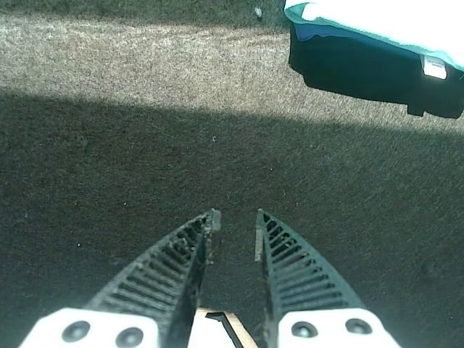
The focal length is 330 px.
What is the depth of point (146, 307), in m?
0.084
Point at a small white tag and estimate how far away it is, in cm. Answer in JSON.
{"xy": [434, 67], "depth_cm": 22.9}
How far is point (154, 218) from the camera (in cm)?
25.5
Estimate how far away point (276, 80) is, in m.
0.255
